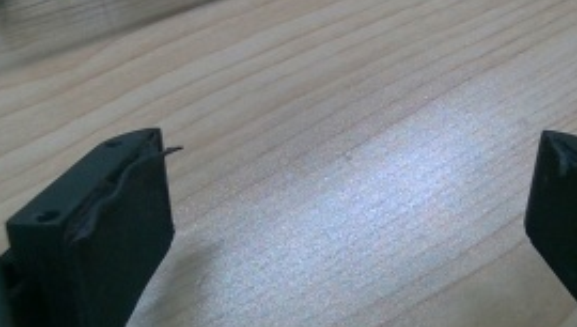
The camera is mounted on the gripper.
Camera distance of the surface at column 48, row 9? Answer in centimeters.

16.3cm

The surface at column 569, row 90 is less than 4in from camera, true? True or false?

false

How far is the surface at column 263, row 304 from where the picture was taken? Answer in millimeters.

110mm

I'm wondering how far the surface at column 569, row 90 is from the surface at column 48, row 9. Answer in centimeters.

17.6cm

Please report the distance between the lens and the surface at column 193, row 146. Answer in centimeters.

13.4cm

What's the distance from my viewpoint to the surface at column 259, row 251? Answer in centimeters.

11.7cm

